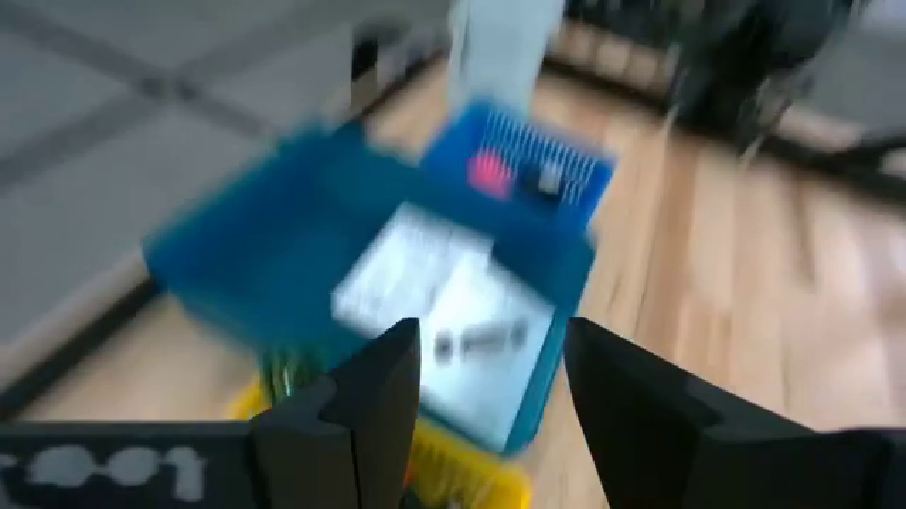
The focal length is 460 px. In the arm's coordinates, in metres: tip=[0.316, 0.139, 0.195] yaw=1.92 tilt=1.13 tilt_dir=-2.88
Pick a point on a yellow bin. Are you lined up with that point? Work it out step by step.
Yellow bin: at (457, 472)
Where the gripper would land if lowered straight down: below the image
Offset right in the image ~ 0.018 m
Offset up in the image ~ 0.026 m
Image right, in the arm's axes = (cos(yaw), sin(yaw)) = (cos(1.92), sin(1.92)) = (-0.342, 0.940)
Image up, in the arm's axes = (-sin(yaw), cos(yaw)) = (-0.940, -0.342)
Move = offset right * image right + offset up * image up = 0.018 * (-0.342, 0.940) + 0.026 * (-0.940, -0.342) = (-0.031, 0.008) m
Goal = tip + move = (0.316, 0.139) + (-0.031, 0.008) = (0.285, 0.147) m
Length of the move = sqrt((-0.031)**2 + 0.008**2) = 0.032 m
Lined up (within 0.02 m)? 0.032 >= 0.02, so no
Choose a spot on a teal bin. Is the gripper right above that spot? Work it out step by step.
Teal bin: at (252, 256)
Where the gripper would land if lowered straight down: below the image
Offset right in the image ~ -0.139 m
Offset up in the image ~ 0.186 m
Image right, in the arm's axes = (cos(yaw), sin(yaw)) = (cos(1.92), sin(1.92)) = (-0.342, 0.940)
Image up, in the arm's axes = (-sin(yaw), cos(yaw)) = (-0.940, -0.342)
Move = offset right * image right + offset up * image up = -0.139 * (-0.342, 0.940) + 0.186 * (-0.940, -0.342) = (-0.127, -0.194) m
Goal = tip + move = (0.316, 0.139) + (-0.127, -0.194) = (0.189, -0.055) m
Length of the move = sqrt((-0.127)**2 + (-0.194)**2) = 0.232 m
Lined up (within 0.02 m)? 0.232 >= 0.02, so no
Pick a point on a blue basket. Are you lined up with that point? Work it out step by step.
Blue basket: at (489, 127)
Where the gripper would land if lowered straight down: below the image
Offset right in the image ~ 0.048 m
Offset up in the image ~ 0.360 m
Image right, in the arm's axes = (cos(yaw), sin(yaw)) = (cos(1.92), sin(1.92)) = (-0.342, 0.940)
Image up, in the arm's axes = (-sin(yaw), cos(yaw)) = (-0.940, -0.342)
Move = offset right * image right + offset up * image up = 0.048 * (-0.342, 0.940) + 0.360 * (-0.940, -0.342) = (-0.355, -0.078) m
Goal = tip + move = (0.316, 0.139) + (-0.355, -0.078) = (-0.039, 0.061) m
Length of the move = sqrt((-0.355)**2 + (-0.078)**2) = 0.363 m
Lined up (within 0.02 m)? 0.363 >= 0.02, so no
